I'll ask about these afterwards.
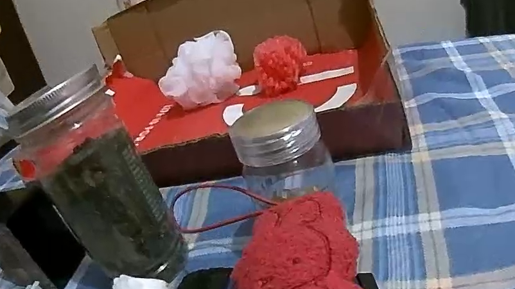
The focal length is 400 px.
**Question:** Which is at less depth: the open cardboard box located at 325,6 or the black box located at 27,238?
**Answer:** black box

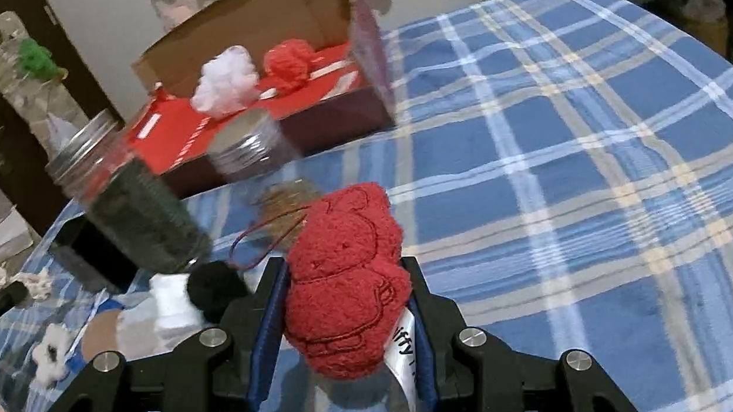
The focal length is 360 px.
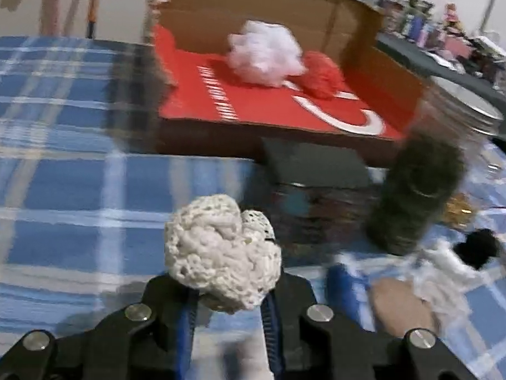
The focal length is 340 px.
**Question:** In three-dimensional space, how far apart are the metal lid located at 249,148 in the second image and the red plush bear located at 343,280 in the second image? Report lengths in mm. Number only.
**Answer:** 100

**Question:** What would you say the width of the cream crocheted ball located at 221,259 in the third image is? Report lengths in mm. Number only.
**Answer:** 34

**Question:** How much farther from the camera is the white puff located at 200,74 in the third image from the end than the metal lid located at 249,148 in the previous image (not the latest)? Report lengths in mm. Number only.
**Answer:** 228

